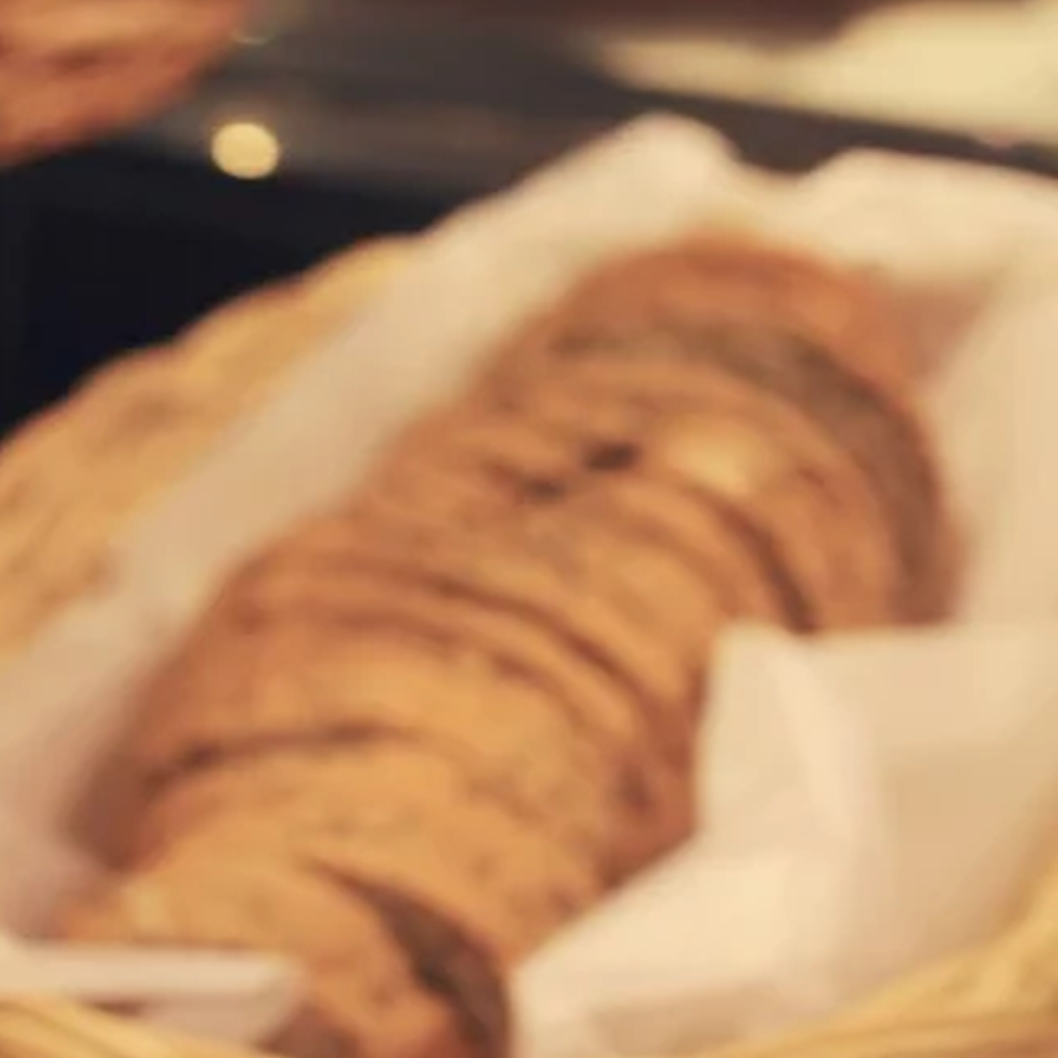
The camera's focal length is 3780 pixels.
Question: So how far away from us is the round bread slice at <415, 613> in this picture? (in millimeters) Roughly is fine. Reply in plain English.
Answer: That's 747 mm.

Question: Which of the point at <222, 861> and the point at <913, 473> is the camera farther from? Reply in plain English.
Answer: The point at <913, 473> sits farther back.

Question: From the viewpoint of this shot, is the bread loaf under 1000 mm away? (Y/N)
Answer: Y

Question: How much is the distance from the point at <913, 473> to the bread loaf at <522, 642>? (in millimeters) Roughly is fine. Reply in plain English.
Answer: approx 132 mm

